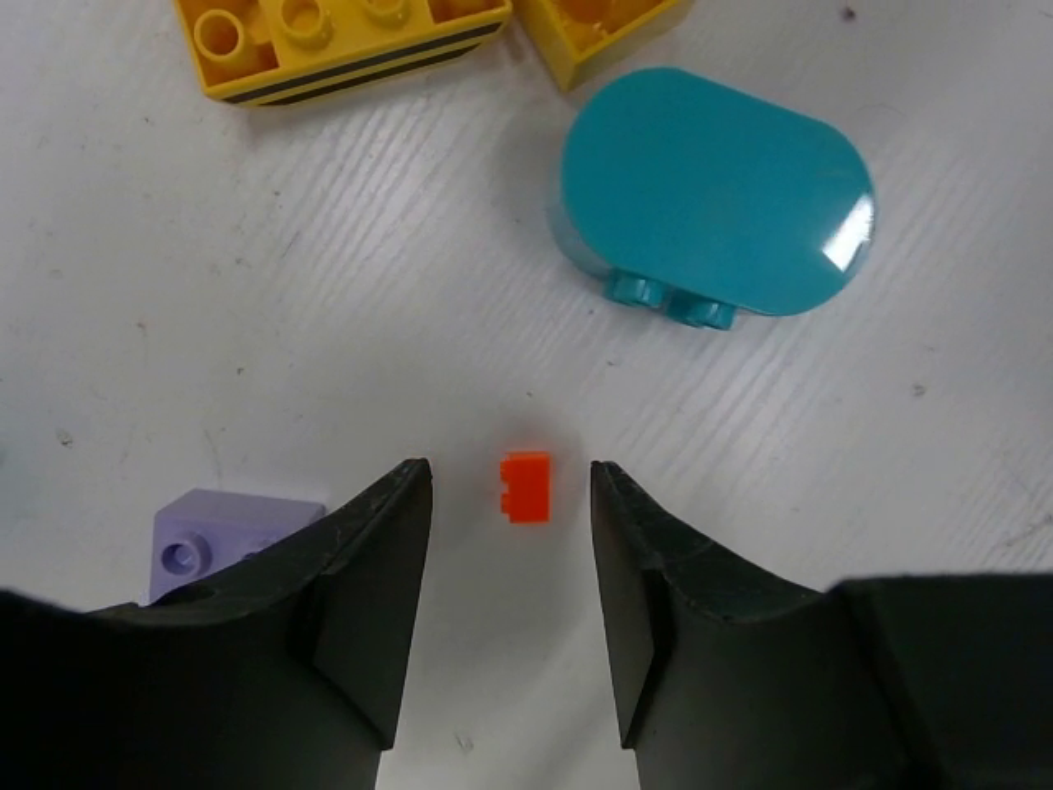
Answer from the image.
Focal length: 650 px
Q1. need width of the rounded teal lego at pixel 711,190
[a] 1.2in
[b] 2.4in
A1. b

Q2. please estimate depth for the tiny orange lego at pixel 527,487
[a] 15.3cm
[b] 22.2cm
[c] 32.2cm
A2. a

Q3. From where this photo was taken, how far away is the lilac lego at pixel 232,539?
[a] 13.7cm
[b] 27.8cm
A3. a

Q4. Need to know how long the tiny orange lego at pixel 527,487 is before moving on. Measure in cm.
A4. 1.8cm

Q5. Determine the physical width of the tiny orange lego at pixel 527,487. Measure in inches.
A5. 0.5in

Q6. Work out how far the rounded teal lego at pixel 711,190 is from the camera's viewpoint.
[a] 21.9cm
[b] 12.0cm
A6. b

